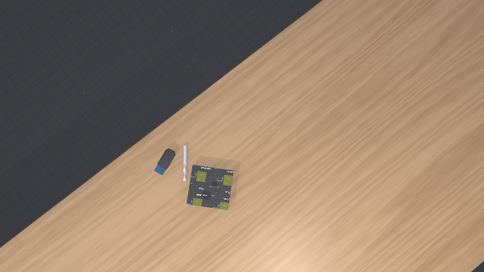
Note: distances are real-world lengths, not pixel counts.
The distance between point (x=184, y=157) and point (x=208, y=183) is 3.0 in.
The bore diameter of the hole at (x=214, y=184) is 0.5 in.
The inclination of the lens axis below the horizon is 85°.
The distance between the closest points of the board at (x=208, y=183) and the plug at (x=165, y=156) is 1.7 in.
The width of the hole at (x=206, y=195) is 0.8 in.
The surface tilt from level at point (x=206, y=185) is 0°.
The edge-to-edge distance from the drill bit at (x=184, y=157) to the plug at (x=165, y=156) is 0.7 in.
